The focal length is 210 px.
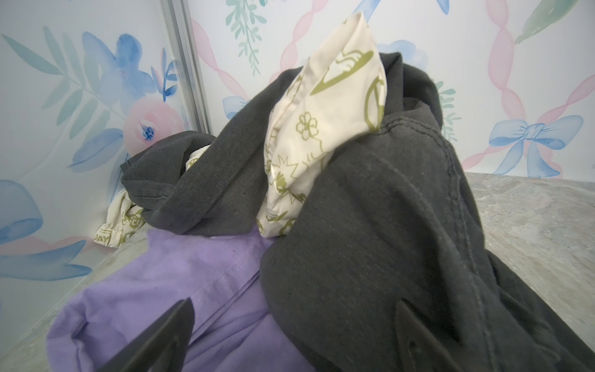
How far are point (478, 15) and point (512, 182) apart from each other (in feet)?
0.93

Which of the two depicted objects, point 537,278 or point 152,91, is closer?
point 537,278

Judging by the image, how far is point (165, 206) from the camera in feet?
0.57

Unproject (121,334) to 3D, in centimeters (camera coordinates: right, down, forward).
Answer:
(-15.3, 11.9, 18.4)

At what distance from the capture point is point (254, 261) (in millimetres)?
203

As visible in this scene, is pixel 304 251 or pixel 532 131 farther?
pixel 532 131

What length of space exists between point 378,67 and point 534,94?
47.9cm

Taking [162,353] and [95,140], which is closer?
[162,353]

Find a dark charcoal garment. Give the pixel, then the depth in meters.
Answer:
(370, 241), 0.107 meters

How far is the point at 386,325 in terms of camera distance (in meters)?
0.10

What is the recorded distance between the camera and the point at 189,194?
17.0 cm

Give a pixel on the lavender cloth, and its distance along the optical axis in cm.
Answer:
[154, 289], 17.2 cm

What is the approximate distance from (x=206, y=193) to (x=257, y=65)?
35.5 cm

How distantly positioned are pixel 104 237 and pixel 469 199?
1.367 feet

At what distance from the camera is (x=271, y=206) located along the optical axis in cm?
15.2

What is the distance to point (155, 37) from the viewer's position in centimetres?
36.9

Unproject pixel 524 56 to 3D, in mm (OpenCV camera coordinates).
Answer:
(394, -212, 354)

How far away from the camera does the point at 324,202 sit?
0.407 feet

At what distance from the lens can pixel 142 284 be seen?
177 millimetres
